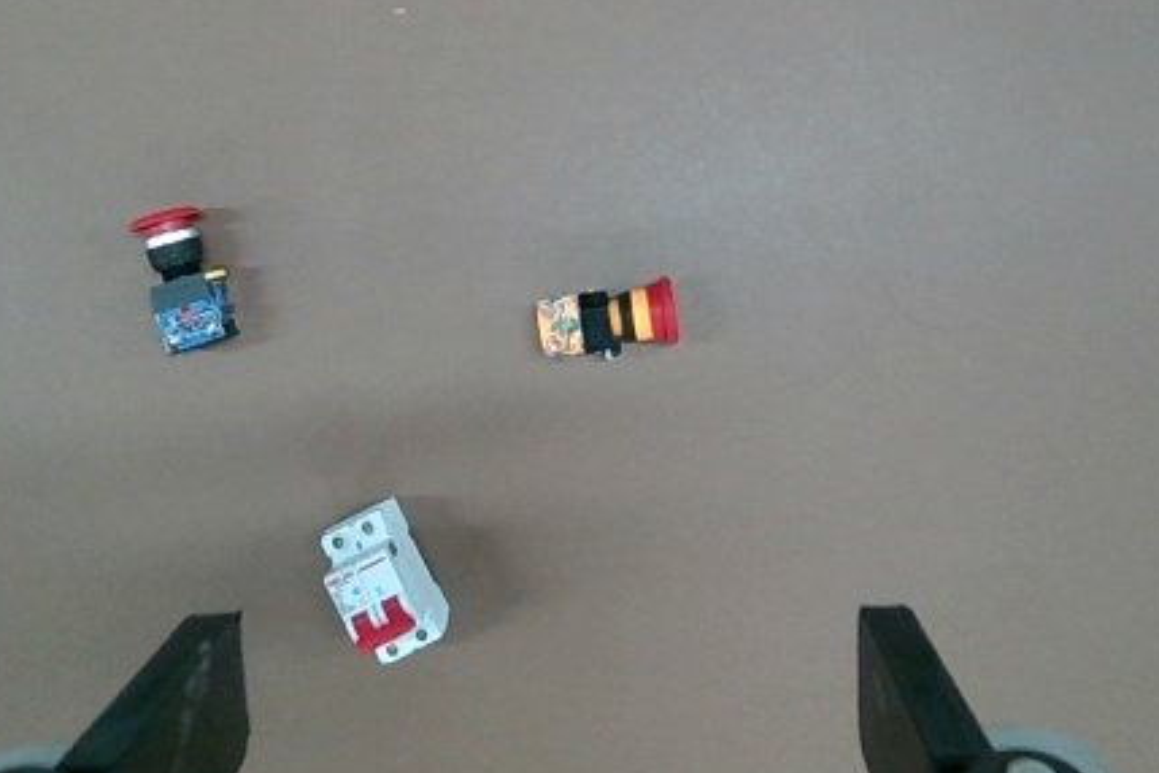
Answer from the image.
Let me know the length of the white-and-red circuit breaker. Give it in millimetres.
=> 80 mm
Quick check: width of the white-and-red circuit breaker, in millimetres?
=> 57 mm
